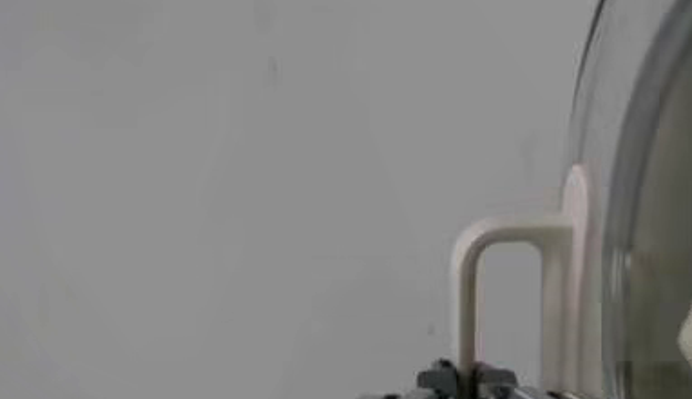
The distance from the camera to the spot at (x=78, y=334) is 58.5 centimeters.
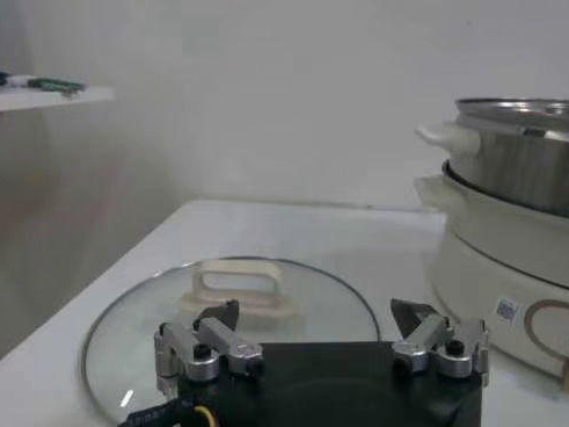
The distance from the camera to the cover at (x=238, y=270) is 36.9 centimeters.
